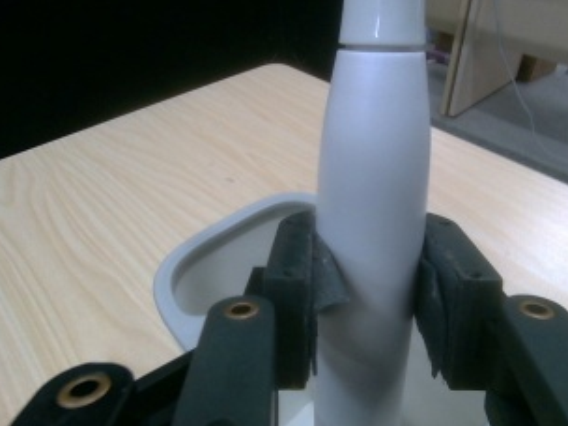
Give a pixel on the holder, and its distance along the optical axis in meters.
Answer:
[213, 264], 0.160 meters

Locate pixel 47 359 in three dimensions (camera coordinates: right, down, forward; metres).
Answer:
(-0.137, 0.086, 0.250)

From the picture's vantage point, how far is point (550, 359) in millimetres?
54

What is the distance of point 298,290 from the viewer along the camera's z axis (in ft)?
0.238

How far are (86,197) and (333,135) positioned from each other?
32.5 centimetres

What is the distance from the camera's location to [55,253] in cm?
31.2

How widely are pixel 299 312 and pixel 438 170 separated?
1.052ft

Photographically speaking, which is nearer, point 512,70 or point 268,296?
point 268,296

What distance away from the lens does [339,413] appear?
10.6 cm

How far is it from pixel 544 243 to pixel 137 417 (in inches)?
12.25

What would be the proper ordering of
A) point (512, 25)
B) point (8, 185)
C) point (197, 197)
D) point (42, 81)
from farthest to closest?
1. point (512, 25)
2. point (42, 81)
3. point (8, 185)
4. point (197, 197)

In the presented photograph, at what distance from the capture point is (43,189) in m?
0.370

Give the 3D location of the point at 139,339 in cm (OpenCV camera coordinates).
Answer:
(-8.7, 7.7, 25.5)

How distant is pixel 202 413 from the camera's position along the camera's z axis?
0.164 ft

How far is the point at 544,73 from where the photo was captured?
215.0cm

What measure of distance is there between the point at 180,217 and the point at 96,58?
0.383 meters

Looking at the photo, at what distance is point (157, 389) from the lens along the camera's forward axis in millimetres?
66

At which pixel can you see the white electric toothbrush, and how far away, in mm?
(374, 225), 83 mm

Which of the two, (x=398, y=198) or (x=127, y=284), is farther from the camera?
(x=127, y=284)
